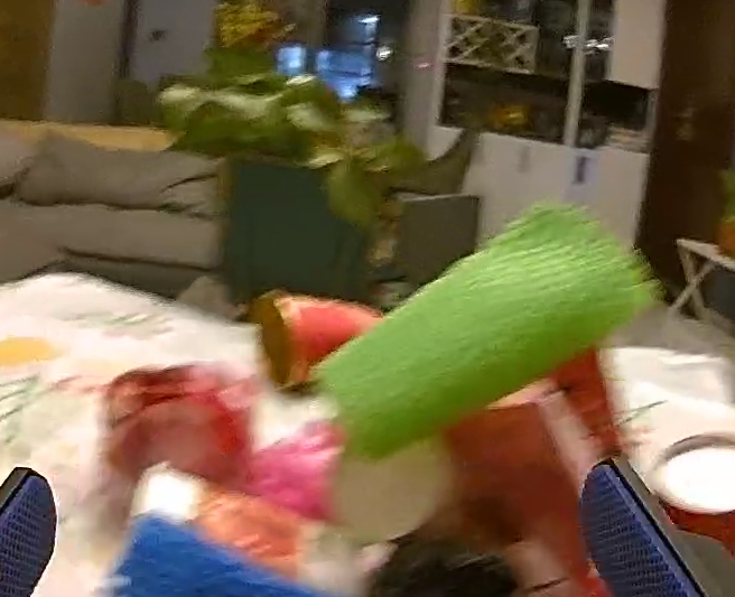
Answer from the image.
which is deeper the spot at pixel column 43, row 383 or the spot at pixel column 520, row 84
The spot at pixel column 520, row 84
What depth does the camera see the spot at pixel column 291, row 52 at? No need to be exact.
Approximately 5.0 m
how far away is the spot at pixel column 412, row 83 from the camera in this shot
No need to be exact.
Approximately 5.0 m
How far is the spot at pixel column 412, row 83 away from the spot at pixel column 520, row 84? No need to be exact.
Approximately 0.8 m
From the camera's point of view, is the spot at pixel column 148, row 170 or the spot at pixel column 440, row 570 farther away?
The spot at pixel column 148, row 170
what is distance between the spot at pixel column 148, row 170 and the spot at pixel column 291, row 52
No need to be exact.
Approximately 3.3 m
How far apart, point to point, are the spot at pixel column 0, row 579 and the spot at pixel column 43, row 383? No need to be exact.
Approximately 0.3 m
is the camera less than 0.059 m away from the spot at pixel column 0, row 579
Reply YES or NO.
NO
